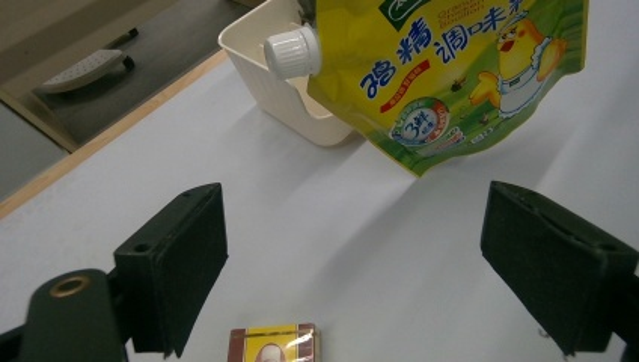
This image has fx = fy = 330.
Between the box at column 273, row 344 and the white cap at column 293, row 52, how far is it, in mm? 178 mm
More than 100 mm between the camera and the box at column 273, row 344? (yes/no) yes
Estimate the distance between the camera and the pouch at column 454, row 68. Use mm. 180 mm
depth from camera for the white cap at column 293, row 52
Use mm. 141 mm
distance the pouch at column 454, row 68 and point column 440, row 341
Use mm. 173 mm
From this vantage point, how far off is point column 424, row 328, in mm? 222 mm
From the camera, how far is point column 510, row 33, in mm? 179 mm
